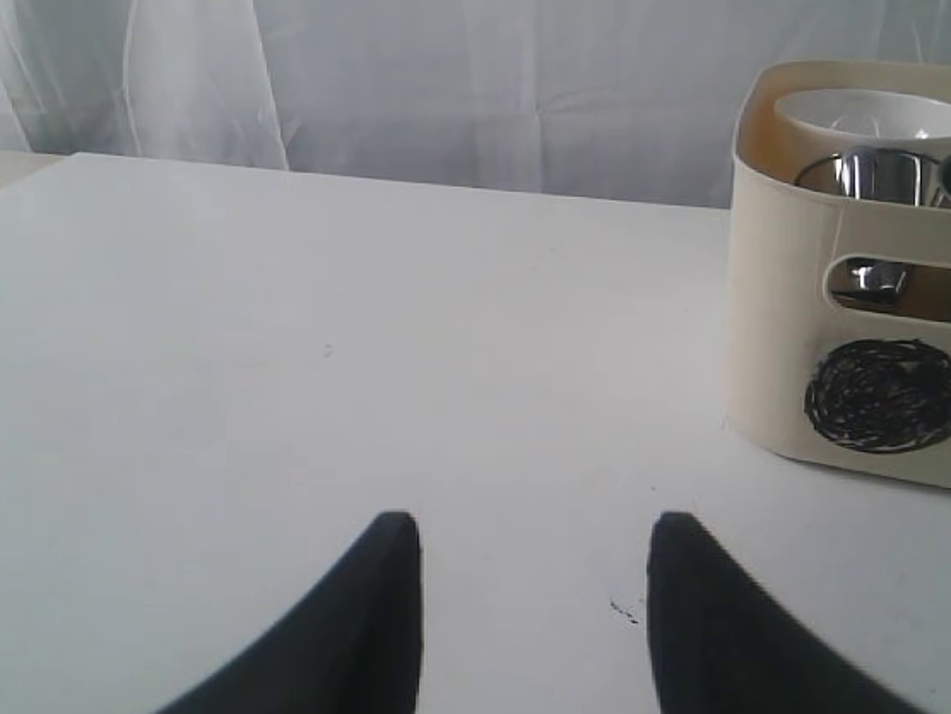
Operator: Is the white bowl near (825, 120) inside 41 in of the manipulator's finger tips? (yes/no)
Robot: yes
